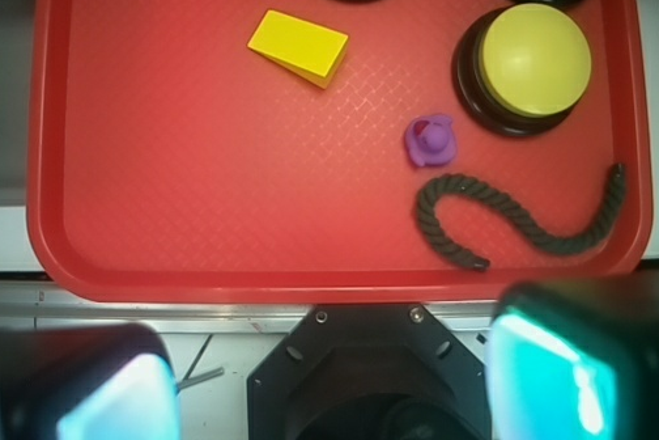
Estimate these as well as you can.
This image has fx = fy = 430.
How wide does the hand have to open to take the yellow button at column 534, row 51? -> 6.6 cm
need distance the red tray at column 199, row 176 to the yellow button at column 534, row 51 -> 22.1 cm
